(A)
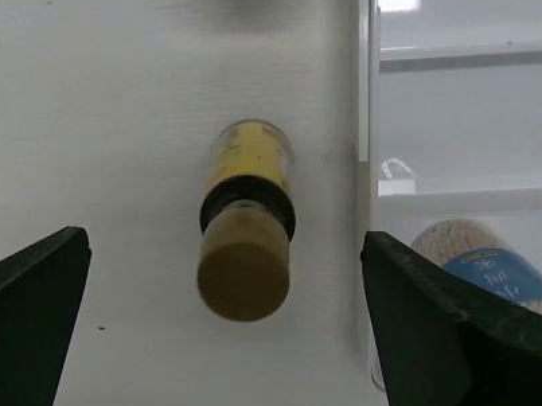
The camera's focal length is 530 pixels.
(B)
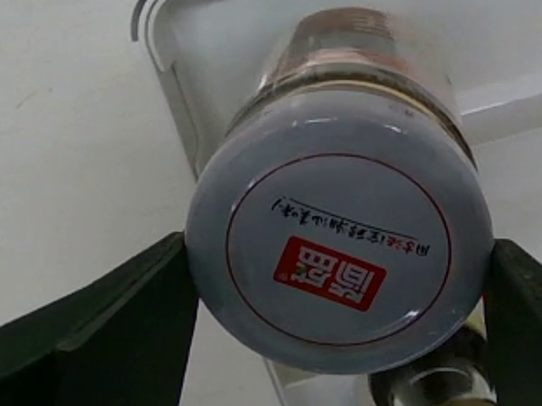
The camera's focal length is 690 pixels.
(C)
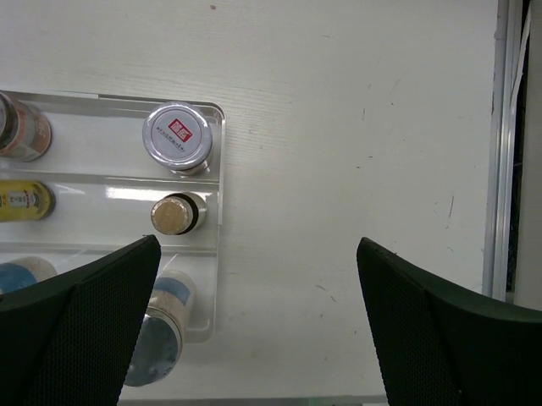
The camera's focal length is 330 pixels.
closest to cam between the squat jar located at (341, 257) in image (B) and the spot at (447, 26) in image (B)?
It looks like the squat jar located at (341, 257) in image (B) is nearer.
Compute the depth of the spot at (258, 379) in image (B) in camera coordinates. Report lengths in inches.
12.9 inches or so.
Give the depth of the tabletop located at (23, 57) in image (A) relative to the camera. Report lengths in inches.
It's roughly 11.0 inches from the lens.
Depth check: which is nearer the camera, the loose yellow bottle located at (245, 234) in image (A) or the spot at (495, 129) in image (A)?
The loose yellow bottle located at (245, 234) in image (A) is the nearer one.
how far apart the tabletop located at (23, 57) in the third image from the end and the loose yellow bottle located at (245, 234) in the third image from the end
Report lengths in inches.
About 7.8 inches apart.
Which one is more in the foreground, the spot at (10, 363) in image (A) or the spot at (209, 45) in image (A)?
That's the spot at (10, 363) in image (A).
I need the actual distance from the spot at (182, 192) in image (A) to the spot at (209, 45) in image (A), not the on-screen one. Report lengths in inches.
3.4 inches or so.
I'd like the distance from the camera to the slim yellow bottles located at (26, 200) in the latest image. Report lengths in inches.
12.4 inches or so.
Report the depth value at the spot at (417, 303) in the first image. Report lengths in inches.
The depth is 4.0 inches.
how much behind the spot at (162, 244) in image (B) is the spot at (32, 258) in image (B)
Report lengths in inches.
About 6.4 inches.
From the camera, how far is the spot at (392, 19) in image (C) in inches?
The spot at (392, 19) in image (C) sits about 17.0 inches away.
